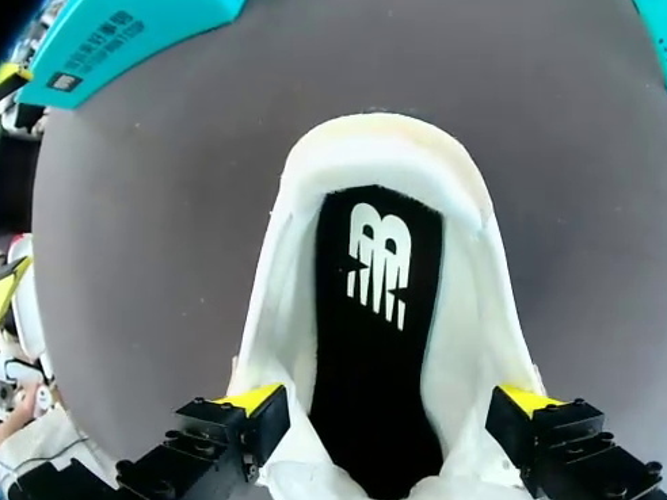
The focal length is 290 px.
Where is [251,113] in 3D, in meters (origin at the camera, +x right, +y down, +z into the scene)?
(-0.064, -0.100, 0.187)

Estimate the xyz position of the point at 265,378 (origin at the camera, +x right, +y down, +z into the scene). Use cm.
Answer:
(-3.0, 5.0, 10.5)

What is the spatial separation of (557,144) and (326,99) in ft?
0.52

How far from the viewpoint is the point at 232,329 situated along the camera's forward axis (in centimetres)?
20.4

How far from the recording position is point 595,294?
0.441 ft

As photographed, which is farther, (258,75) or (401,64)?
(258,75)

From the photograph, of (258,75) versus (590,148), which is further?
(258,75)

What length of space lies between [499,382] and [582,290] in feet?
0.40

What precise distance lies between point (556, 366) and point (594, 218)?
11.1cm

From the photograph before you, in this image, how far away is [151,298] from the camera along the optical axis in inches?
8.93

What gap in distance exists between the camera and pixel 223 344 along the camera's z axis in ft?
0.68

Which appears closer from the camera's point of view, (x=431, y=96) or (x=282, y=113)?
(x=431, y=96)

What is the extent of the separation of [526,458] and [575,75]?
0.24 meters

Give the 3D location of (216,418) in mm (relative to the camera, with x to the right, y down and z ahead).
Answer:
(-36, 45, 66)

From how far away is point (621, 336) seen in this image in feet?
0.42

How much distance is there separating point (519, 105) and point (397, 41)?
0.09m

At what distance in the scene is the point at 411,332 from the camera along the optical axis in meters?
0.13

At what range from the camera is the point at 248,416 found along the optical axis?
0.246 feet

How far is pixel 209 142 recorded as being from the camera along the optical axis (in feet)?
0.65

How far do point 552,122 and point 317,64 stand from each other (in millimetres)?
166

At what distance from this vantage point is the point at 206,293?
8.16 inches
